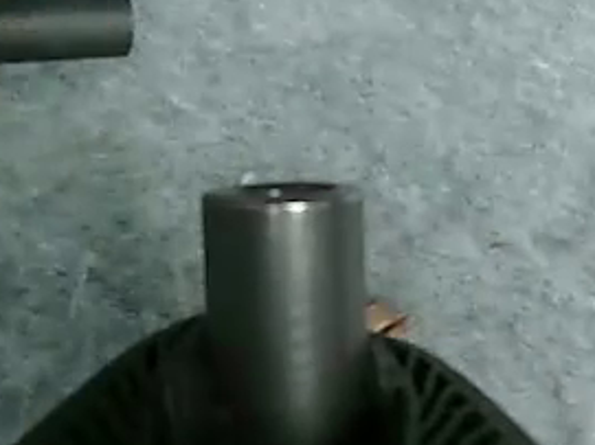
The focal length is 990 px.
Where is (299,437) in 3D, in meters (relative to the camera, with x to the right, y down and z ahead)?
(0.000, 0.024, 0.114)

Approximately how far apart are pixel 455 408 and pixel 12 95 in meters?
0.143

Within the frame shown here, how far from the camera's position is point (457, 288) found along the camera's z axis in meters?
0.231

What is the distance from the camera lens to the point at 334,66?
258 millimetres

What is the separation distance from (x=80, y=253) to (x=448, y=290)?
3.30 inches

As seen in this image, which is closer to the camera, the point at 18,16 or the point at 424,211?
the point at 18,16

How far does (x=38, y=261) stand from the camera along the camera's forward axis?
202 mm

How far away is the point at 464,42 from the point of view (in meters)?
0.280

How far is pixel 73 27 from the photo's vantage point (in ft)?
0.732

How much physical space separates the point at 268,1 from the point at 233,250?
162 millimetres

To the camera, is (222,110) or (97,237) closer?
(97,237)

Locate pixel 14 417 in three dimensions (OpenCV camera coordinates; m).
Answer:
(-0.051, 0.035, 0.184)

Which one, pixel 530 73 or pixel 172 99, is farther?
pixel 530 73

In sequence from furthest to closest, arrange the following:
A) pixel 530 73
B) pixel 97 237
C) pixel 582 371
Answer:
pixel 530 73, pixel 582 371, pixel 97 237

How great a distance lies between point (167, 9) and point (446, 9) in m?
0.085

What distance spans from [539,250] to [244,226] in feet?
0.487

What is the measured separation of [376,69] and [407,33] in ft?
0.064

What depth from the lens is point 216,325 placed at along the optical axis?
0.387 ft

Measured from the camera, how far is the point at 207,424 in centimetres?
11.8

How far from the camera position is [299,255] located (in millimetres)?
113

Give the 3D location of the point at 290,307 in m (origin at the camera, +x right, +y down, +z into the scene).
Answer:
(-0.001, 0.010, 0.113)

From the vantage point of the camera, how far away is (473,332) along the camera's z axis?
0.741ft

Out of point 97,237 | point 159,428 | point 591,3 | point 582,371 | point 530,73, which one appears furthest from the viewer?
point 591,3
